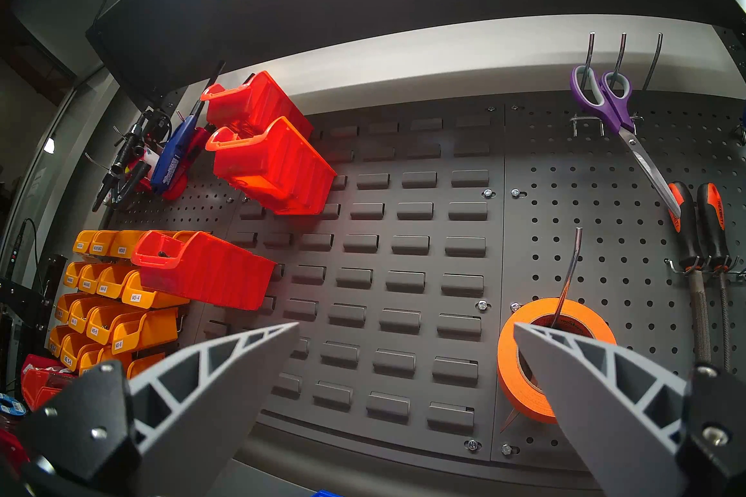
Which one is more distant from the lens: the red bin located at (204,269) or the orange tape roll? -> The red bin
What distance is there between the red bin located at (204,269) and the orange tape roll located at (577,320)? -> 0.409 meters
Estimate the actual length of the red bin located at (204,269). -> 0.177 meters
